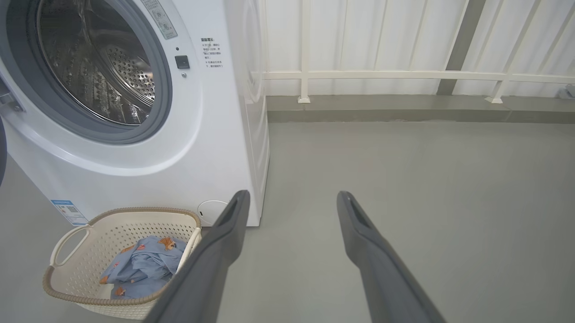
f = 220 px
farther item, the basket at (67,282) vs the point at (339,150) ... The point at (339,150).
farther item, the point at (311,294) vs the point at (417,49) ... The point at (417,49).
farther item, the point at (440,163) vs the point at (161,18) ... The point at (440,163).
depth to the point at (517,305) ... 43.3cm.
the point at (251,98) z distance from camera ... 50.7cm.
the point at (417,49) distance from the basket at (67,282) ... 143.3cm.
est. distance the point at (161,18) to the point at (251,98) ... 22.0cm.
